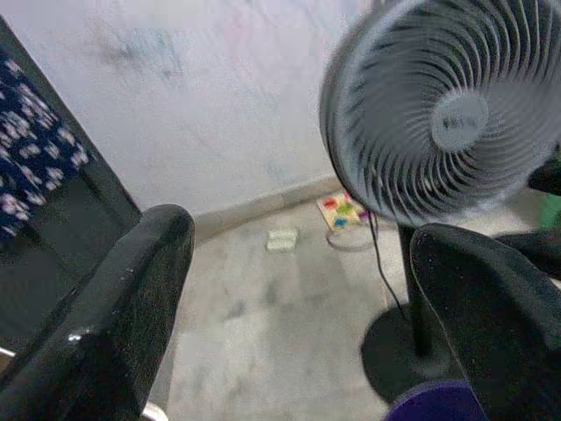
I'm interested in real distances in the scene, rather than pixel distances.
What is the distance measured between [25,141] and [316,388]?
0.903 meters

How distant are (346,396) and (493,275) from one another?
2.879 feet

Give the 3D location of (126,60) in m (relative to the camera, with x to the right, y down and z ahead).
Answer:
(-0.457, -0.441, 1.035)

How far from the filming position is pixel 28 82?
832mm

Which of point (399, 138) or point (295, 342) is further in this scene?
point (295, 342)

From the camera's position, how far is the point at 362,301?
991 millimetres

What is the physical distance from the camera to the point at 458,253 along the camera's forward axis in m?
0.083

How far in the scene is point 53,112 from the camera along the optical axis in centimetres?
87.7

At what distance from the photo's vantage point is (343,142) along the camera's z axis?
0.371 m

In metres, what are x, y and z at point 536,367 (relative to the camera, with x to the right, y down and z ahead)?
(0.042, 0.026, 0.060)

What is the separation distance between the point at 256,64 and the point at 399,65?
827mm

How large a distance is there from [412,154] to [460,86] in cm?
8.0

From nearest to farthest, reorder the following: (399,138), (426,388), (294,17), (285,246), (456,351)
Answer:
(456,351)
(399,138)
(426,388)
(294,17)
(285,246)

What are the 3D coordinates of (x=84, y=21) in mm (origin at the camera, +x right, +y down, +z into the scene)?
(-541, -517, 966)

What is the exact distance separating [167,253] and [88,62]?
3.854 ft

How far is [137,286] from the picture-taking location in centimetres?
6.4

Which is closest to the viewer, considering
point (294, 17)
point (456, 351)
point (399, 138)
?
point (456, 351)

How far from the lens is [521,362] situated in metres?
0.063

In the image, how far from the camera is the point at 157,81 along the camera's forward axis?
3.537 feet

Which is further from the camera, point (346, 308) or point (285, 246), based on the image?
point (285, 246)

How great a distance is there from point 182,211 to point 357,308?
950mm

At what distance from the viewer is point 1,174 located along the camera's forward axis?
751 millimetres

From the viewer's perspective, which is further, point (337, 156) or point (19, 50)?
point (19, 50)
